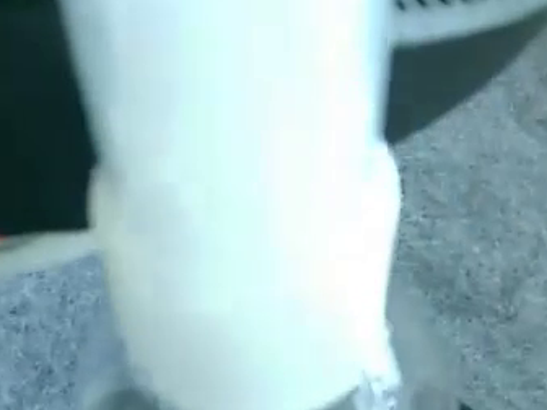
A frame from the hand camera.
Question: Which has the larger distance to the camera, point <399, 165> or point <414, 98>?
(A) point <414, 98>
(B) point <399, 165>
Answer: B

Question: point <77, 353> or point <453, 67> nearer to camera
(A) point <453, 67>
(B) point <77, 353>
Answer: A

Question: i need the depth for point <74, 210>
(A) 154 millimeters
(B) 78 millimeters
(C) 110 millimeters
Answer: B

Question: In this image, is point <482, 70> over 67 millimeters away from the camera?
(A) No
(B) Yes
Answer: B

Question: From this vantage point, how far off is point <526, 220>?
(A) 254 millimeters
(B) 781 millimeters
(C) 446 millimeters
Answer: A

